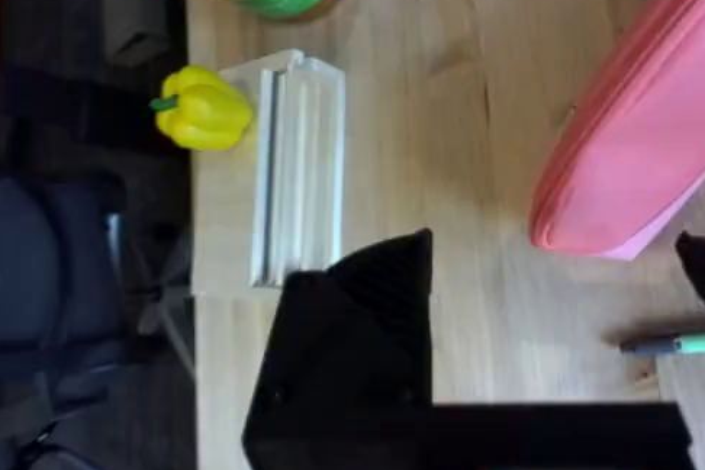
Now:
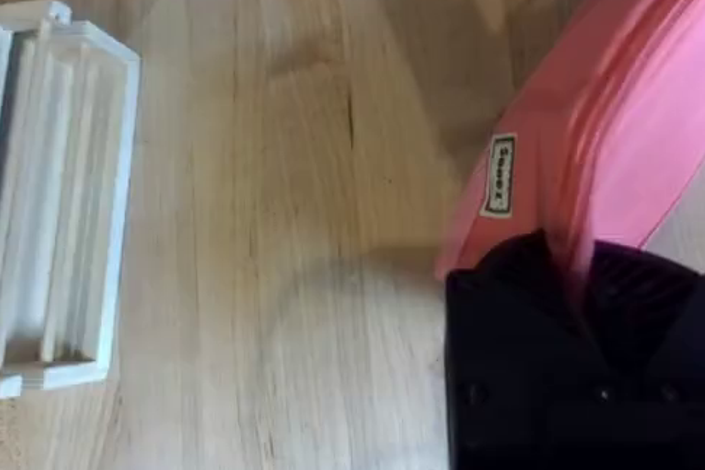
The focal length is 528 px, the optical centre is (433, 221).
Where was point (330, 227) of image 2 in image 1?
[474, 187]
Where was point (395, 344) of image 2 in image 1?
[523, 273]
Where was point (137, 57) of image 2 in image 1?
[342, 73]
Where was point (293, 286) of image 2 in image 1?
[451, 231]
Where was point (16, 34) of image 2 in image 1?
[275, 72]
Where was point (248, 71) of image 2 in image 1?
[414, 75]
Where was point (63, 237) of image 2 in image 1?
[308, 202]
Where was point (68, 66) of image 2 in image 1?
[304, 88]
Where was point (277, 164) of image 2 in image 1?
[436, 143]
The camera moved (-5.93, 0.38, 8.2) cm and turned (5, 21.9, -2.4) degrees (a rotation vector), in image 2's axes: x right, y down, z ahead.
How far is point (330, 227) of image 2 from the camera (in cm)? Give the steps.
Match in image 1: (474, 187)
Lens distortion: small
Corrected for the turn = (474, 187) rotated by (-5, -21.9, 2.4) degrees = (267, 231)
Parallax in x = 267 − 330 = -63 px
Pixels from centre = 267 − 433 = -166 px
Depth = (focal length × move right − pixels from centre × move ahead) ÷ parallax = (528 × (-5.93) − (-166) × 8.2) ÷ (-63) = (-3131.04 − (-1361.2)) ÷ (-63) = -1769.84 ÷ (-63) = 28.1 cm
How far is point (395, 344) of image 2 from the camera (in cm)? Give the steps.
Match in image 1: (523, 273)
Lens distortion: small
Corrected for the turn = (523, 273) rotated by (-5, -21.9, 2.4) degrees = (315, 321)
Parallax in x = 315 − 395 = -80 px
Pixels from centre = 315 − 433 = -118 px
Depth = (focal length × move right − pixels from centre × move ahead) ÷ parallax = (528 × (-5.93) − (-118) × 8.2) ÷ (-80) = (-3131.04 − (-967.6)) ÷ (-80) = -2163.44 ÷ (-80) = 27.0 cm
